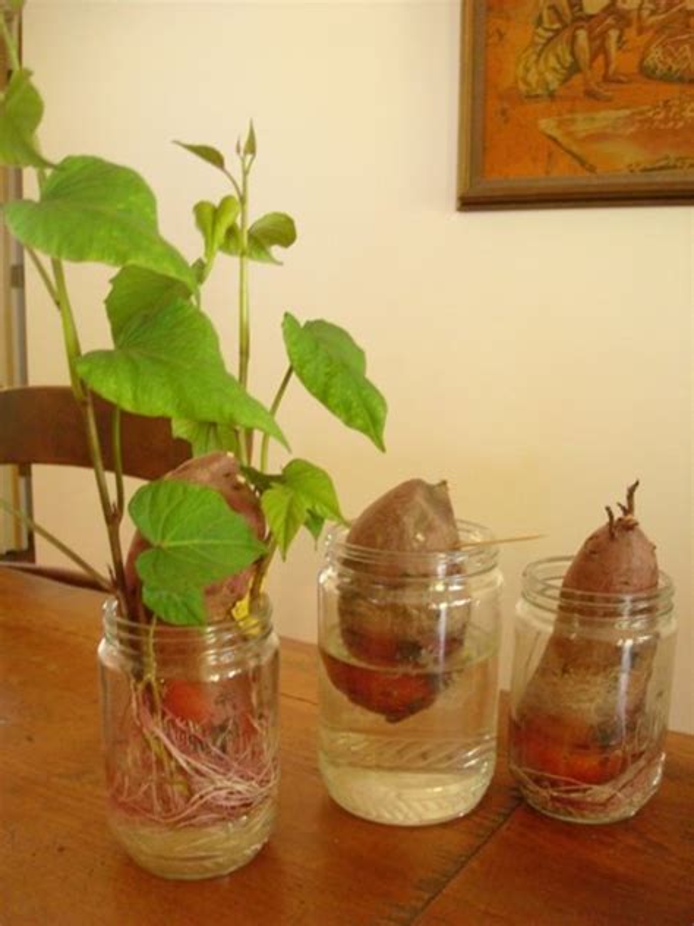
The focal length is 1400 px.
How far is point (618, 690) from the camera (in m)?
0.705
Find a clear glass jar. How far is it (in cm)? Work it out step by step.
Position in the image: (409, 677)
Opposite edges: (403, 824), (415, 554)
Span in the image = √((415 - 403)² + (824 - 554)²) = 270 px
Physical span ≈ 13.8 cm
Distance from the camera = focal length · physical span / span in the image = 1400 · 13.8 / 270 = 71.6 cm
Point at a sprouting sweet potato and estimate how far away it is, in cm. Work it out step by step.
Position in the image: (590, 665)
Opposite edges: (564, 780), (634, 484)
Span in the image = √((634 - 564)² + (780 - 484)²) = 304 px
Physical span ≈ 15.4 cm
Distance from the camera = focal length · physical span / span in the image = 1400 · 15.4 / 304 = 70.9 cm
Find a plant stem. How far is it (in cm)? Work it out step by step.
Position in the image: (92, 435)
Opposite edges: (54, 260), (128, 611)
Span in the image = √((128 - 54)² + (611 - 260)²) = 359 px
Physical span ≈ 16.1 cm
Distance from the camera = focal length · physical span / span in the image = 1400 · 16.1 / 359 = 62.8 cm
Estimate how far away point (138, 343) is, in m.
0.604
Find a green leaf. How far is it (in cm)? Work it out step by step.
Position in the image: (173, 371)
Opposite edges: (85, 353), (286, 438)
Span in the image = √((286 - 85)² + (438 - 353)²) = 218 px
Physical span ≈ 9.1 cm
Distance from the camera = focal length · physical span / span in the image = 1400 · 9.1 / 218 = 58.4 cm
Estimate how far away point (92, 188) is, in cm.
57.5
